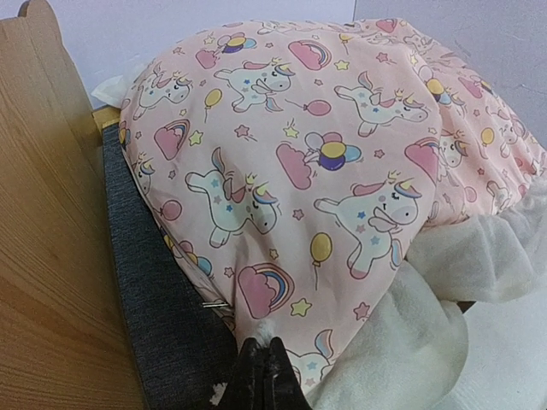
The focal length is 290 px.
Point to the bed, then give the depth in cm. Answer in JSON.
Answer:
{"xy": [325, 154], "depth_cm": 17.3}

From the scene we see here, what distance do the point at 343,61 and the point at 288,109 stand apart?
6.8 centimetres

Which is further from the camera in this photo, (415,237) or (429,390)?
(415,237)

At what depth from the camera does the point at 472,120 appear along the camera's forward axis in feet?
0.707

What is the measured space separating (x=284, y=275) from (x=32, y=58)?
0.225m

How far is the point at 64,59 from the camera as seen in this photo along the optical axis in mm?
221

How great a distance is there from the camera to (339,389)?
124 mm

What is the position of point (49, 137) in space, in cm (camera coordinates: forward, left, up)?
(15.9, 14.8, 4.3)

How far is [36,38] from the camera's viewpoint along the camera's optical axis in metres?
0.150

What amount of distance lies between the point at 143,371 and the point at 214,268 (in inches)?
3.29

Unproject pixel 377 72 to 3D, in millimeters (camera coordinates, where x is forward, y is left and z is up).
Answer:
(194, -83, 96)

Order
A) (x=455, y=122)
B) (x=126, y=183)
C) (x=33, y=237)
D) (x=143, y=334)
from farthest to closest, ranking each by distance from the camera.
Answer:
(x=126, y=183) > (x=455, y=122) > (x=143, y=334) > (x=33, y=237)

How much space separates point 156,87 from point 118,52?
306mm

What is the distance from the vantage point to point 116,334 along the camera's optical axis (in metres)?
0.159

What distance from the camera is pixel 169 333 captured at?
0.170 meters

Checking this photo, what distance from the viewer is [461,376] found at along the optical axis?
0.661 ft

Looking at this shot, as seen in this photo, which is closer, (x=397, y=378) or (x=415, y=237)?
(x=397, y=378)

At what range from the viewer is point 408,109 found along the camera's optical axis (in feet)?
0.581
